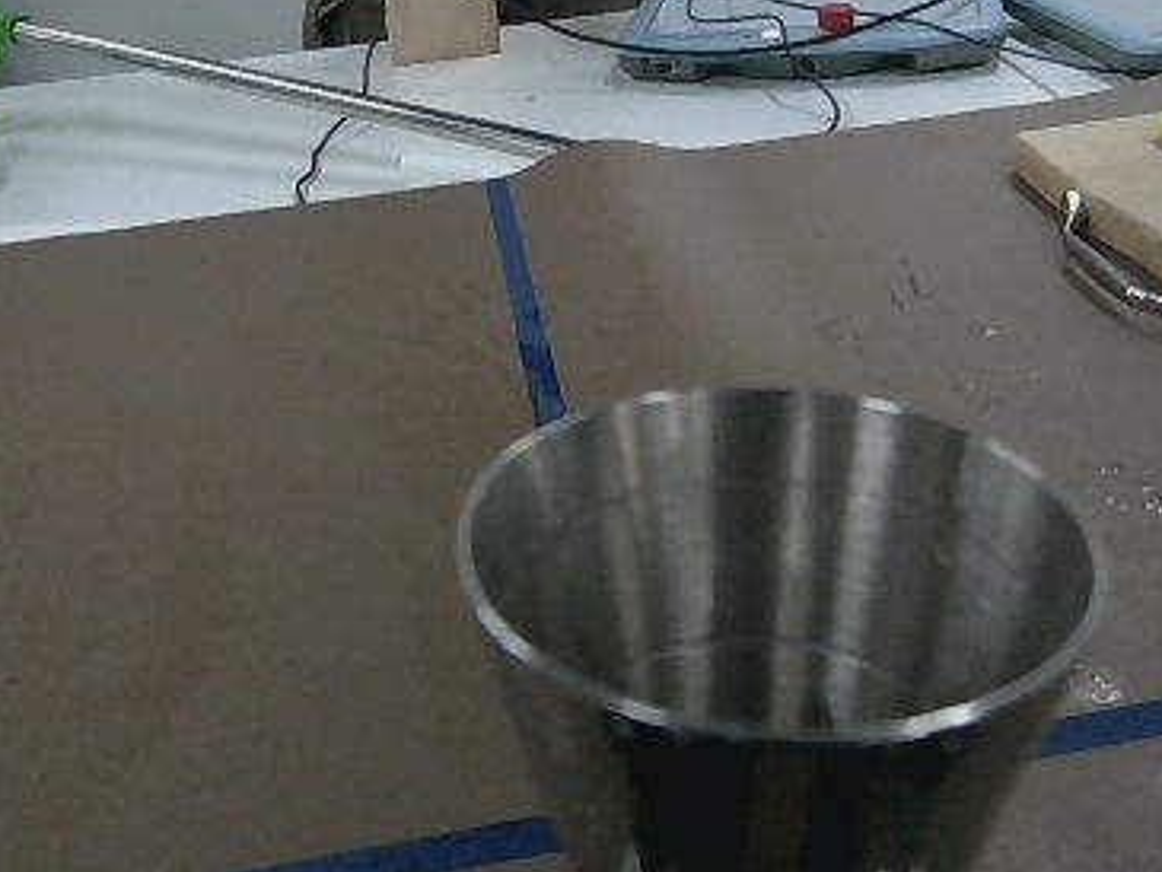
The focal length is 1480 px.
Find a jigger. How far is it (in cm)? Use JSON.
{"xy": [721, 660], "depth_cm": 22.6}
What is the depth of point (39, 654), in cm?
37.7
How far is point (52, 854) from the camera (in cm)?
31.3
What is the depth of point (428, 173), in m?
0.993
